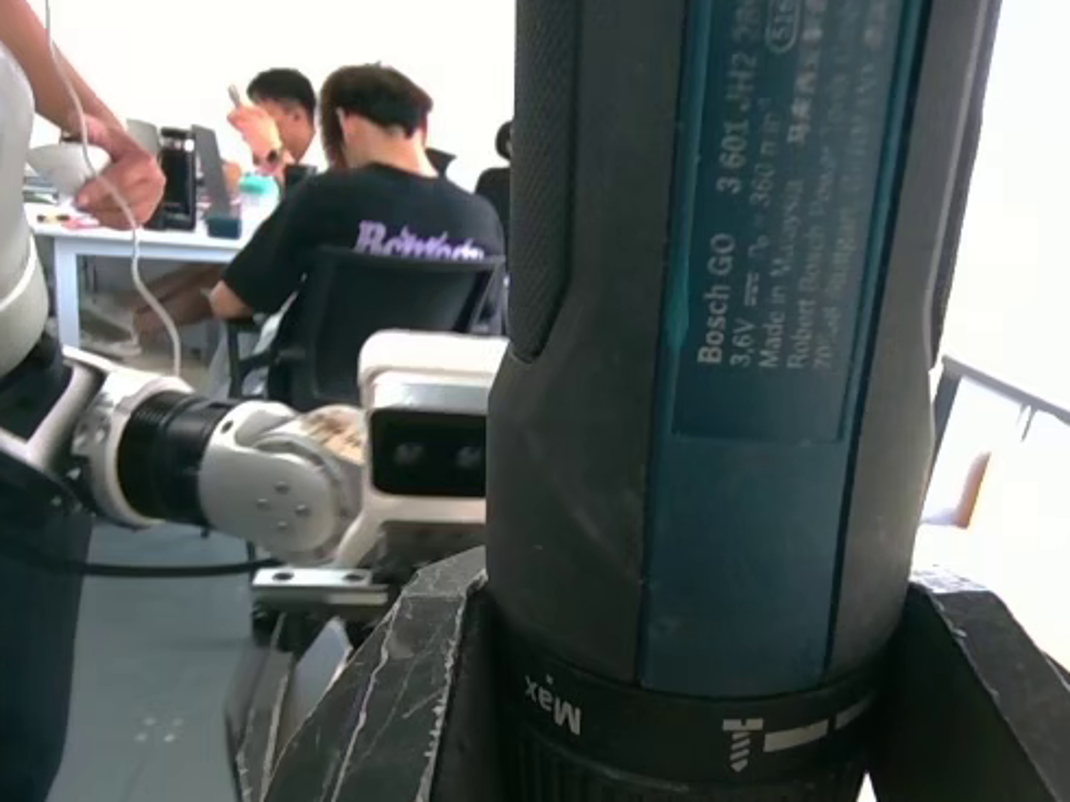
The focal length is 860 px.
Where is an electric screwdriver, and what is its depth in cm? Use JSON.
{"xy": [746, 131], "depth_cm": 5.7}
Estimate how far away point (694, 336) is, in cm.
6.1
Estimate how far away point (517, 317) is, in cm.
6.8
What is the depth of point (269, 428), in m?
0.33
